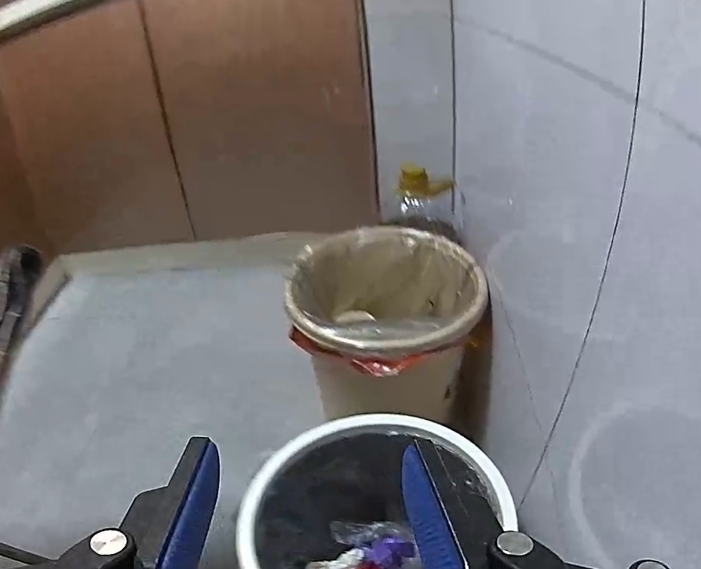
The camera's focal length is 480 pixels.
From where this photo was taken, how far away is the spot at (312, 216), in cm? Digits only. 113.8
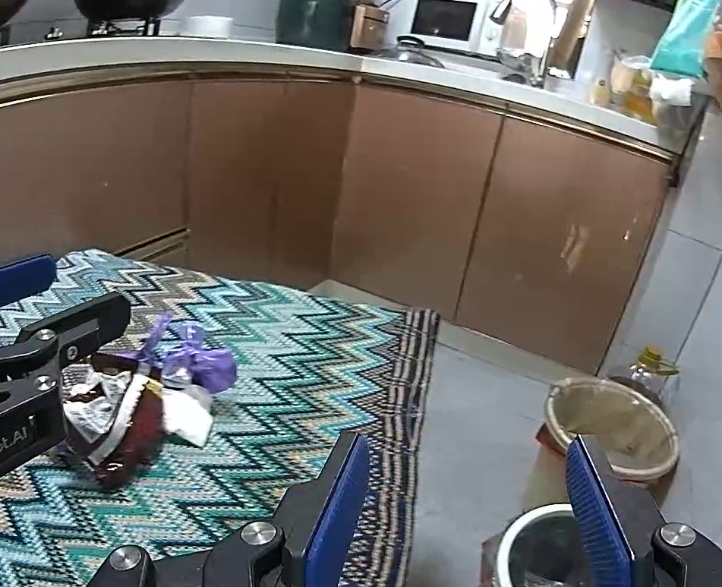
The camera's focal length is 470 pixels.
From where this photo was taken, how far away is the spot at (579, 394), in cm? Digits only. 84.5
